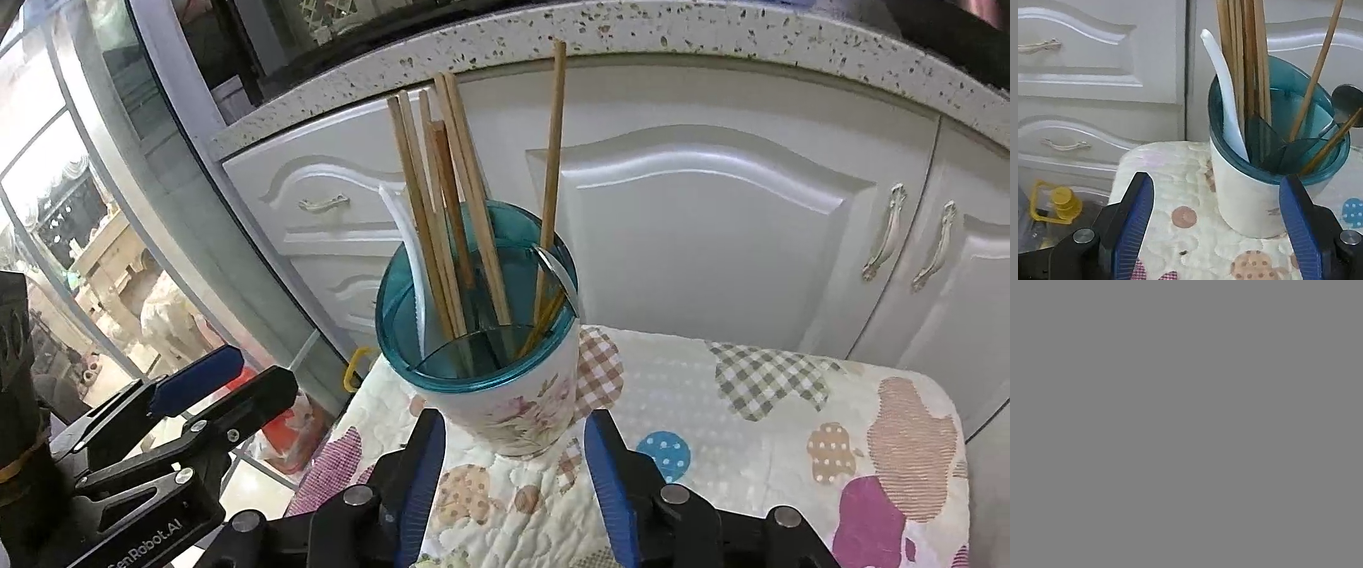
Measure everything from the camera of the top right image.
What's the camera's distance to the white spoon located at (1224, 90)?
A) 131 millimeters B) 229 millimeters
B
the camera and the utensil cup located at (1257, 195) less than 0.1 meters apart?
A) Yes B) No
B
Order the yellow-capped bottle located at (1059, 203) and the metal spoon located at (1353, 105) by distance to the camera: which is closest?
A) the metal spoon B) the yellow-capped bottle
A
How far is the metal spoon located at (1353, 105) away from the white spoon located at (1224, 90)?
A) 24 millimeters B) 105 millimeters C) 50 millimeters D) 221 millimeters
B
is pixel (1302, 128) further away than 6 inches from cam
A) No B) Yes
B
